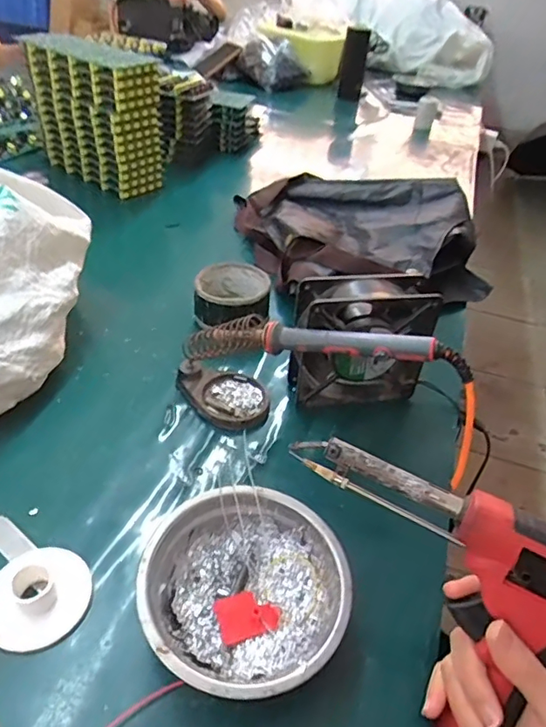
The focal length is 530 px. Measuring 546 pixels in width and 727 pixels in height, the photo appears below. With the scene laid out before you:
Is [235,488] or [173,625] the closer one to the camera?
[173,625]

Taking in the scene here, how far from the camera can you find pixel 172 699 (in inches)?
11.91

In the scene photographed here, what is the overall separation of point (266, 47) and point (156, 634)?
5.794ft

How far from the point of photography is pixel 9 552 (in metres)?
0.364

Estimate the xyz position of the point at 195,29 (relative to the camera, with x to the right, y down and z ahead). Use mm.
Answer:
(-313, -1358, 2137)

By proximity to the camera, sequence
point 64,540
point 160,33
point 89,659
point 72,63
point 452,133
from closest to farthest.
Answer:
1. point 89,659
2. point 64,540
3. point 72,63
4. point 452,133
5. point 160,33

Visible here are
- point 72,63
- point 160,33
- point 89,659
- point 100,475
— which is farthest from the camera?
point 160,33

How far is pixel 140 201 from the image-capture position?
880 millimetres

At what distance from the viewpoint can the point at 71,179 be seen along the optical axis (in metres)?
0.926

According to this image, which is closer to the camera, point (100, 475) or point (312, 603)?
point (312, 603)

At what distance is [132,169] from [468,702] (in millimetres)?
818

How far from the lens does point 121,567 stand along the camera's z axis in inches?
14.21

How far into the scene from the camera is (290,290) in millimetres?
615

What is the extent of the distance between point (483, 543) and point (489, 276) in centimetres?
207.2

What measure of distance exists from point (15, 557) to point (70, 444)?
0.348 feet

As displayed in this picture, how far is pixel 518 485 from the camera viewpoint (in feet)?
4.468

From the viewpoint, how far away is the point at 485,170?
78.56 inches

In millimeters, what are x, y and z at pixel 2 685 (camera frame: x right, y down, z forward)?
(-156, 186, 303)

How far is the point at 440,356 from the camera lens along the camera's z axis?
1.270 ft

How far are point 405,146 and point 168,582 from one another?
1001 mm

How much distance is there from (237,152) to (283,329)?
0.791 metres

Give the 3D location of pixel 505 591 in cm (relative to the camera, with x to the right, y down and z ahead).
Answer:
(12.9, 12.6, 29.2)

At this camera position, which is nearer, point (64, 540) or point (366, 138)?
point (64, 540)
